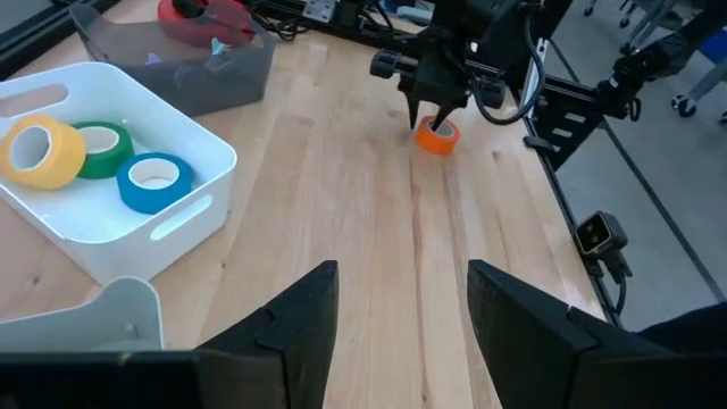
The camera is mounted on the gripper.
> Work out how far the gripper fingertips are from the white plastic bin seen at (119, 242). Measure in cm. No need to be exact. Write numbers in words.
twenty-three centimetres
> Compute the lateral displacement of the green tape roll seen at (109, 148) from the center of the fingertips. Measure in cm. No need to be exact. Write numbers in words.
left twenty-six centimetres
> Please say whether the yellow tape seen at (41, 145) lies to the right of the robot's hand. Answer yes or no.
no
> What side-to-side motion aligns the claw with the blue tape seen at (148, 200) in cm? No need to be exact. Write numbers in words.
left twenty-one centimetres
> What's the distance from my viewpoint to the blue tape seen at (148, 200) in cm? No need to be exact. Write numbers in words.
thirty-three centimetres
